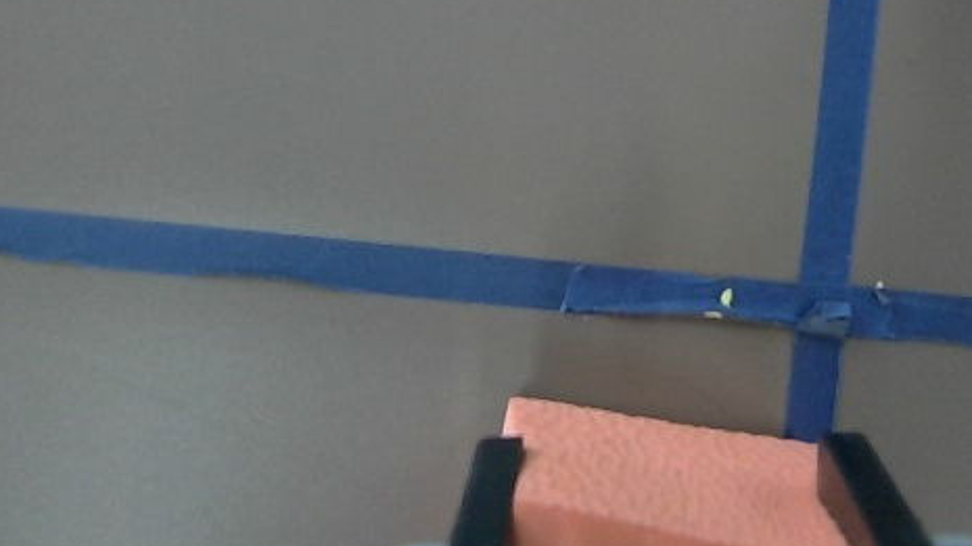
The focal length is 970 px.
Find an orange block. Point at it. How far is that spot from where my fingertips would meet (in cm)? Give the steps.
Where the fingertips would meet: pixel (670, 491), depth ≈ 16.0 cm
Orange block: pixel (661, 530), depth ≈ 12.9 cm
Ahead = object depth - fingertip depth = 12.9 - 16.0 = -3.1 cm
Right of the fingertips ≈ -0.4 cm
Down from the fingertips ≈ -0.6 cm
Total distance = sqrt(ahead^2 + right^2 + down^2) = sqrt((-3.1)^2 + (-0.4)^2 + (-0.6)^2) = 3.2 cm
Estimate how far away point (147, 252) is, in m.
0.18
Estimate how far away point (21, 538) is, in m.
0.18
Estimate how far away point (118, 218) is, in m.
0.18
